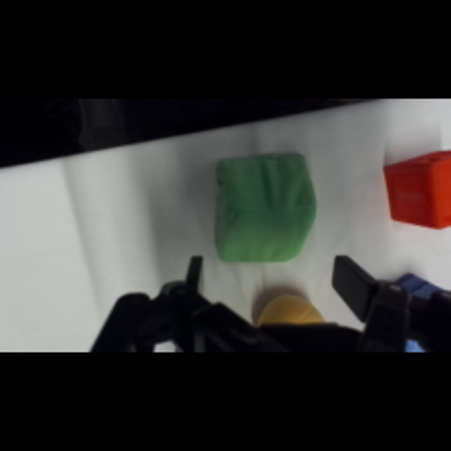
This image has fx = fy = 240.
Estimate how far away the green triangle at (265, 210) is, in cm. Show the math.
Real size ≈ 9.1 cm
Opposite edges: (265, 156), (265, 260)
Size in the image = 260 − 156 = 104 px
Distance from the camera = focal length × real size / size in the image = 240 × 9.1 / 104 = 21.0 cm
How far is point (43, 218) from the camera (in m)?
0.222
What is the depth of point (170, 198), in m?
0.228
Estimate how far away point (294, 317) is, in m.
0.210
